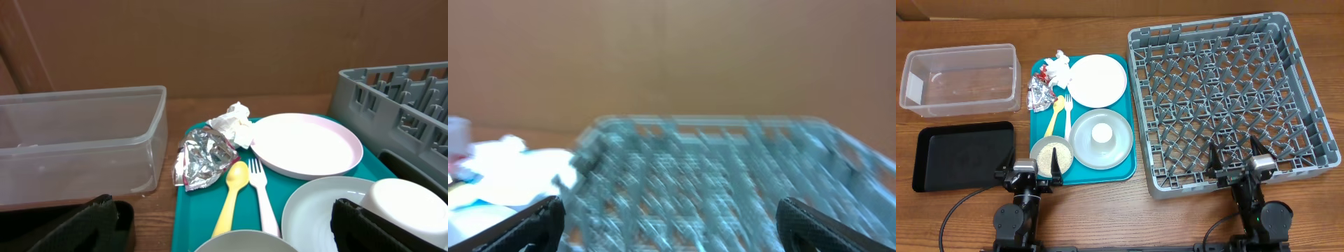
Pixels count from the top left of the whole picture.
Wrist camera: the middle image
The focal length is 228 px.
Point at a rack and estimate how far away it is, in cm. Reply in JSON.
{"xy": [720, 183], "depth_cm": 43.7}
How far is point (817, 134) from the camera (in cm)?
49.2
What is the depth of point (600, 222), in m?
0.343
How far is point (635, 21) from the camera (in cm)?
56.0
